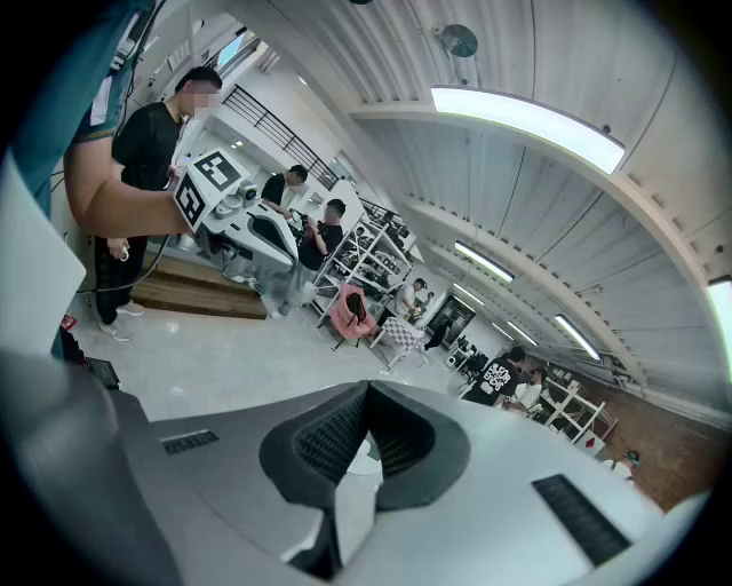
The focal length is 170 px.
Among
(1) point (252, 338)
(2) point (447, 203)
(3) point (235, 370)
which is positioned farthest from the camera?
(2) point (447, 203)

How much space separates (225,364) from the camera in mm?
1577

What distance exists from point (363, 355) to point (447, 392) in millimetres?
3382

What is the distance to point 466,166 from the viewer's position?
7.052 feet

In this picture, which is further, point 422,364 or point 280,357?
point 422,364

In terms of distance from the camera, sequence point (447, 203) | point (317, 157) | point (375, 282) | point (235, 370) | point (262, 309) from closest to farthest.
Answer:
point (235, 370) < point (262, 309) < point (447, 203) < point (375, 282) < point (317, 157)

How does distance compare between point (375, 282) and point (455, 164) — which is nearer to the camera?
point (455, 164)

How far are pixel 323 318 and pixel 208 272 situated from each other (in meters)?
2.480

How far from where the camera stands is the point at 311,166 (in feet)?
30.063

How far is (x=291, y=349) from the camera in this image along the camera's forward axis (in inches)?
99.74

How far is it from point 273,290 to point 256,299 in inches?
32.59

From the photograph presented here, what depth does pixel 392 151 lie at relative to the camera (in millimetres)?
2924

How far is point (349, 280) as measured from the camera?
4.127m

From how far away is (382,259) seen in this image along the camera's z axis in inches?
189.41

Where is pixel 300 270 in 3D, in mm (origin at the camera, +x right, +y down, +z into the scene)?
(-1123, -366, 2767)

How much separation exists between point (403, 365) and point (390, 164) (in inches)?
203.20

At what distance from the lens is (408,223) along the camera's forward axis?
218.83 inches

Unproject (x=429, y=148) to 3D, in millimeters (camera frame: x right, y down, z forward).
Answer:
(1025, -2393, 2283)

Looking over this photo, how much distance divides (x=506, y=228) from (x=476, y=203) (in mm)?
764

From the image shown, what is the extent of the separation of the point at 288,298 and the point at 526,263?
4734mm

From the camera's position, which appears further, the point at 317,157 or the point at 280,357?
the point at 317,157

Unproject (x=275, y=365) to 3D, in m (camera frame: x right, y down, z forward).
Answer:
(-1.244, 0.984, 2.067)

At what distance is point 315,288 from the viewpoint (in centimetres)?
403.2
